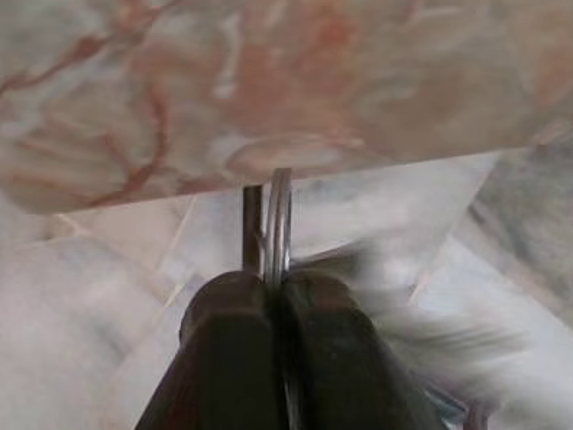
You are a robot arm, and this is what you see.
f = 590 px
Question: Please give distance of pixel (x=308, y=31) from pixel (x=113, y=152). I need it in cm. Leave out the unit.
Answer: 17.7

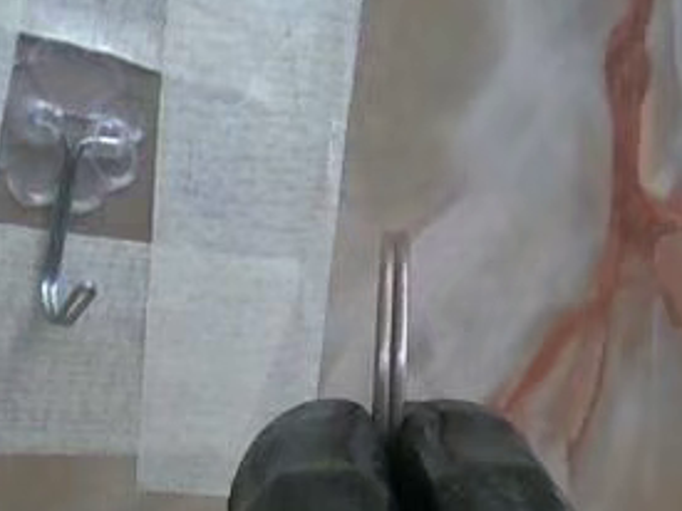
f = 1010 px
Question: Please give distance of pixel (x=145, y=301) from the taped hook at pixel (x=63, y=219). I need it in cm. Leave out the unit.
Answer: 1.7

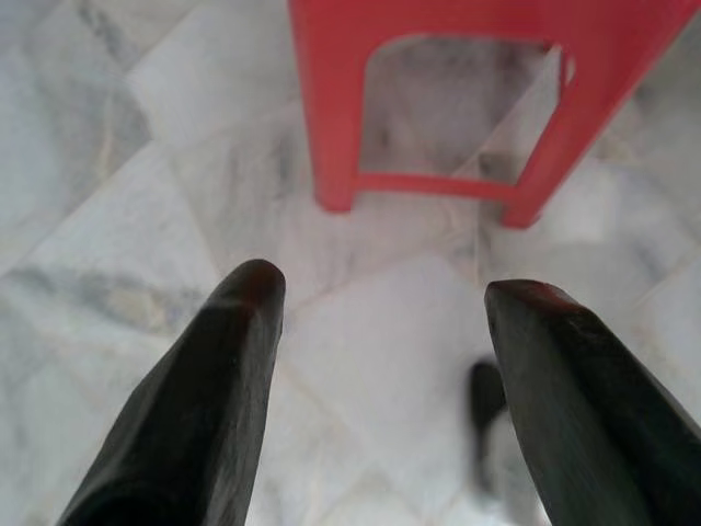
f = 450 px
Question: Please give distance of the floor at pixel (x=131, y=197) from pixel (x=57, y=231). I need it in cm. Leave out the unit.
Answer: 13.7

